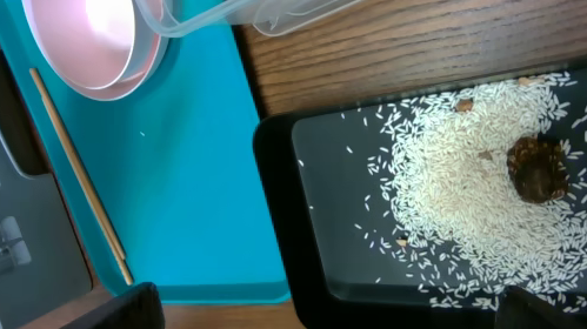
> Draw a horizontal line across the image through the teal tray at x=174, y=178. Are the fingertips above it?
No.
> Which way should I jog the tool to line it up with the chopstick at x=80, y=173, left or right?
Left.
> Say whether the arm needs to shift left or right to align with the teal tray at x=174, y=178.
Left.
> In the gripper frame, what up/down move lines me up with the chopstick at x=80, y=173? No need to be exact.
Down by 12 cm.
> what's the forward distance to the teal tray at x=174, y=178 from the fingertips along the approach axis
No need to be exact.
About 27 cm.
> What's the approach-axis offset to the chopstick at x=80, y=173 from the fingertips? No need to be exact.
About 32 cm.
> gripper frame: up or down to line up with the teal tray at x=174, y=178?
Down.
